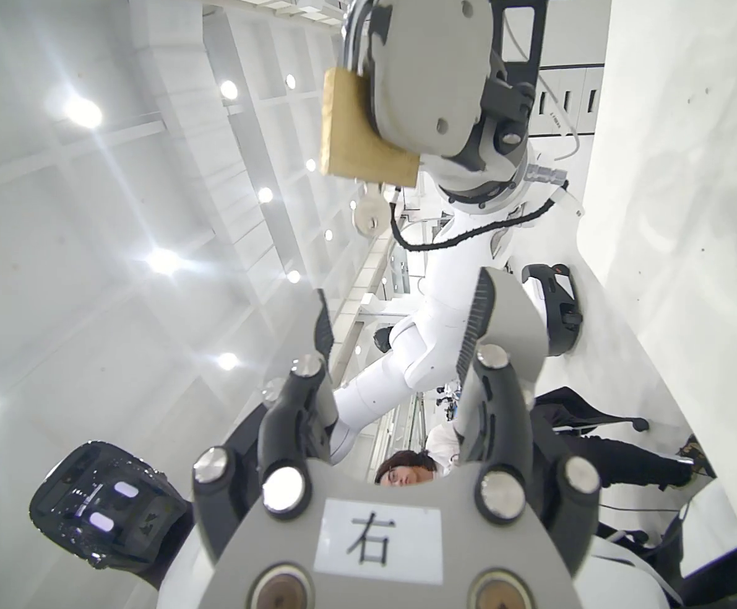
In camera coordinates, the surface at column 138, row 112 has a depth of 9.1 ft.
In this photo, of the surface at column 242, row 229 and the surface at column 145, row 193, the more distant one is the surface at column 242, row 229.
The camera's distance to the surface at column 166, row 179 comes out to 10.2 ft.
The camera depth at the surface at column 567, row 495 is 0.2 ft.
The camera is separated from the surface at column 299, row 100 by 15.1 ft.
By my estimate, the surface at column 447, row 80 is 0.3 ft from the camera.
